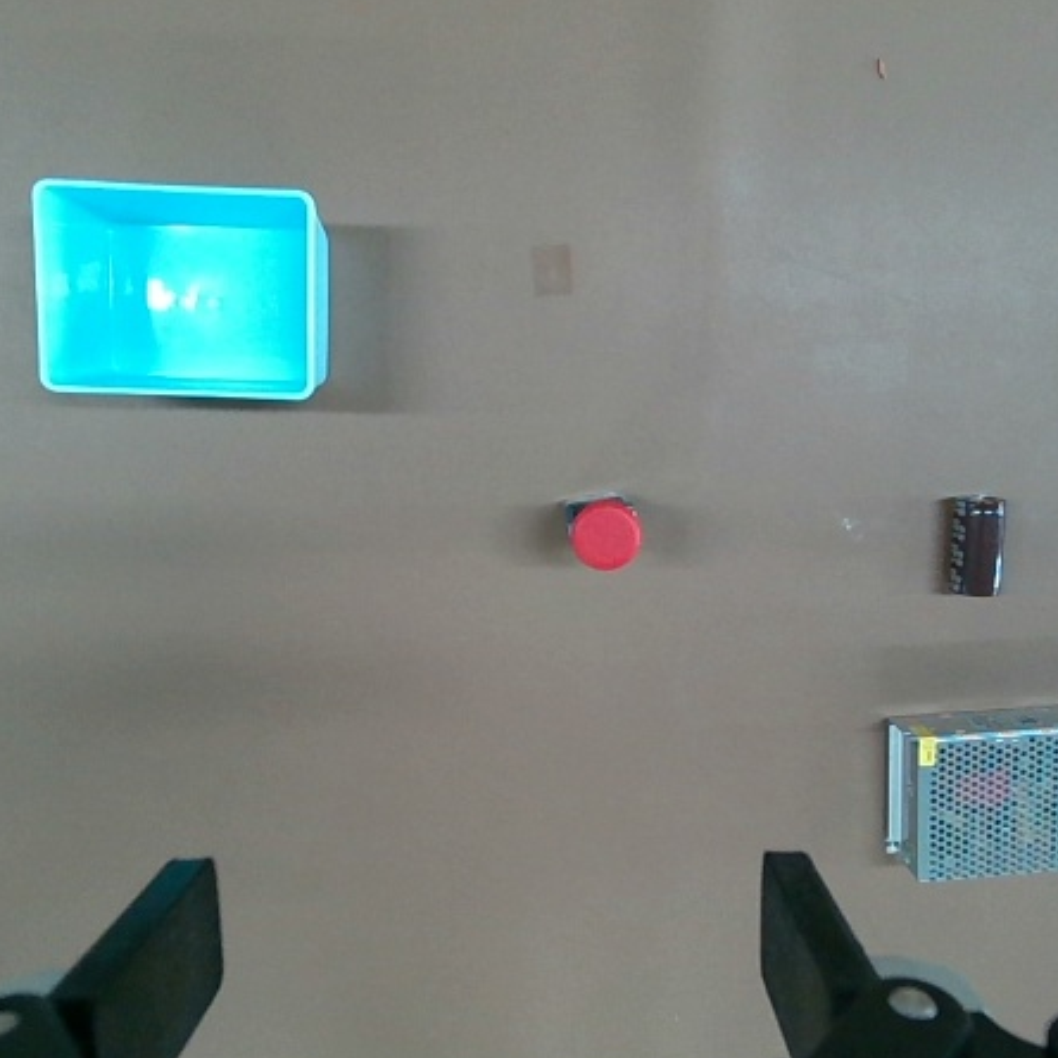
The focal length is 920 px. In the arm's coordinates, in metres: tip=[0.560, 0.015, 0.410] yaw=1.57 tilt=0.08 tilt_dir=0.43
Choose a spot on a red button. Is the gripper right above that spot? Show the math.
Red button: at (607, 529)
Going straight down, the gripper lands at: (515, 522)
Error right in the image ~ 0.051 m
Error up in the image ~ 0.006 m
Image right, in the arm's axes = (cos(yaw), sin(yaw)) = (cos(1.57), sin(1.57)) = (0.001, 1.000)
Image up, in the arm's axes = (-sin(yaw), cos(yaw)) = (-1.000, 0.001)
Move = error right * image right + error up * image up = 0.051 * (0.001, 1.000) + 0.006 * (-1.000, 0.001) = (-0.006, 0.051) m
Target = tip + move = (0.560, 0.015) + (-0.006, 0.051) = (0.554, 0.066) m
Distance to move = sqrt((-0.006)**2 + 0.051**2) = 0.051 m
Lined up (within 0.02 m)? 0.051 >= 0.02, so no
